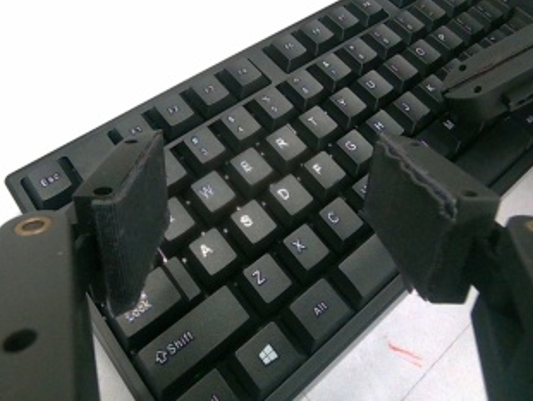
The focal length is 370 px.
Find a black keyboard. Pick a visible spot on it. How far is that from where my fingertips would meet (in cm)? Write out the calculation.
Where the fingertips would meet: at (259, 178), depth ≈ 10.8 cm
Black keyboard: at (274, 281), depth ≈ 13.1 cm
Ahead = object depth − fingertip depth = 13.1 − 10.8 = 2.3 cm
Right of the fingertips ≈ 0.6 cm
Down from the fingertips ≈ 3.5 cm
Distance = √(ahead² + right² + down²) = √(2.3² + 0.6² + 3.5²) = 4.2 cm
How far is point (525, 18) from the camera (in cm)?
20.8
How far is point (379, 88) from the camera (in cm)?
17.3
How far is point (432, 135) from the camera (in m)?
0.165
